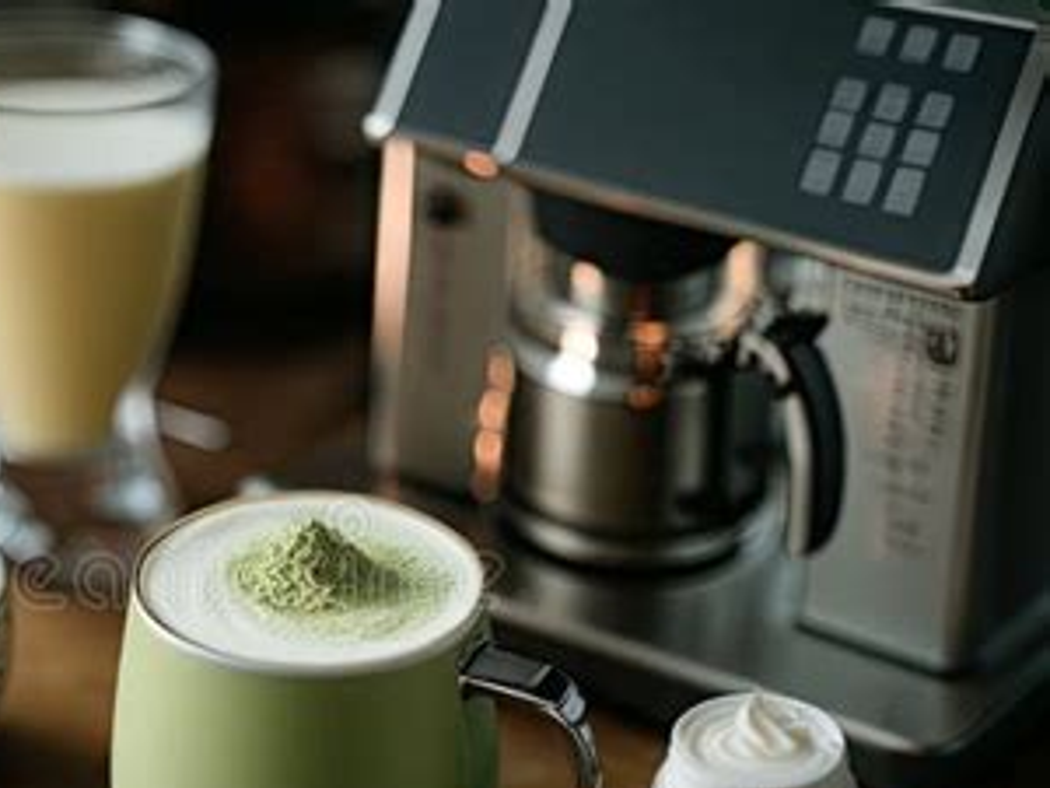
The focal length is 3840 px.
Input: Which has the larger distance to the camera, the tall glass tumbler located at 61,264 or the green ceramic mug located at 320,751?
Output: The tall glass tumbler.
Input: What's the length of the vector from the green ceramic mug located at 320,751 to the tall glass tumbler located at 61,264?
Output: 0.270 meters.
